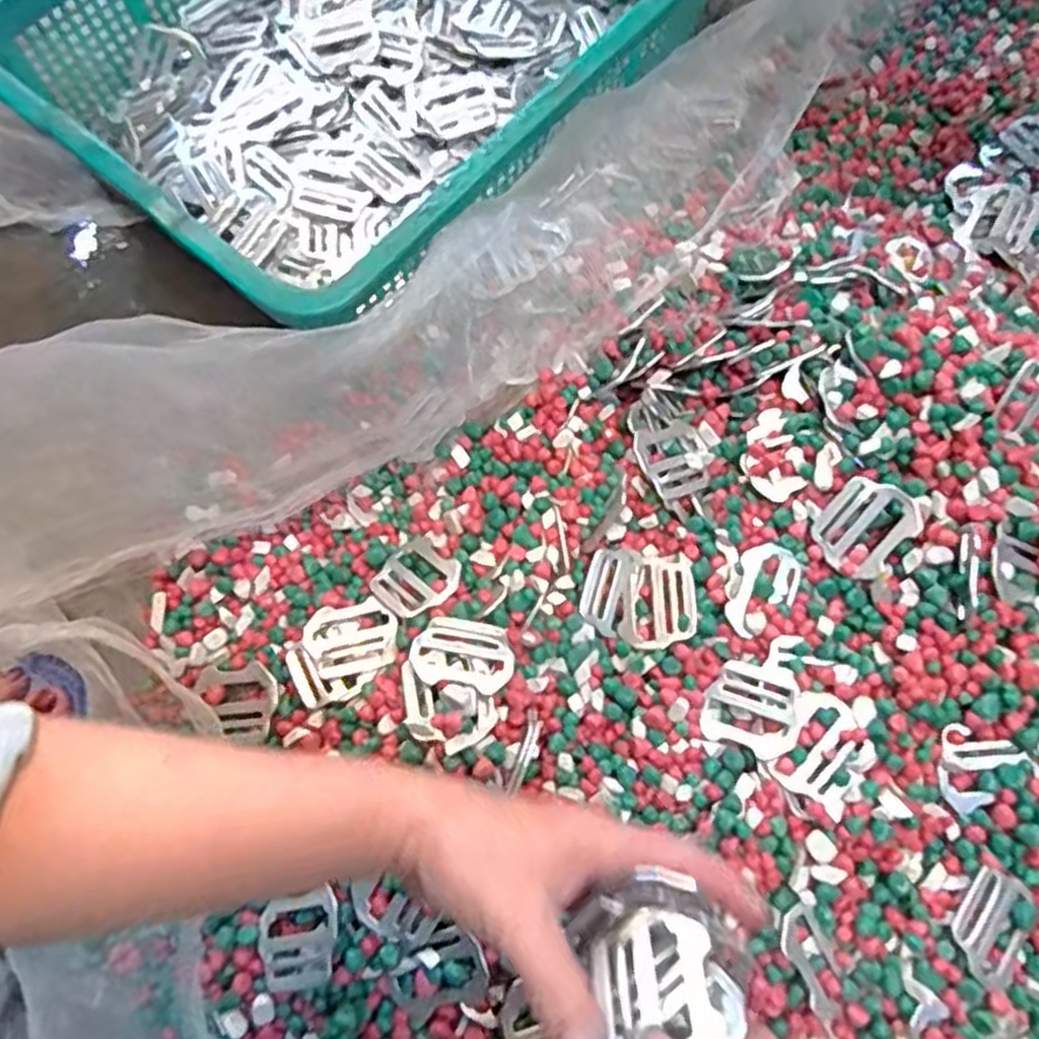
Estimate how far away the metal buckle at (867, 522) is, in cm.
46.2
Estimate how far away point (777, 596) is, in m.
0.468
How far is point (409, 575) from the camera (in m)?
0.481
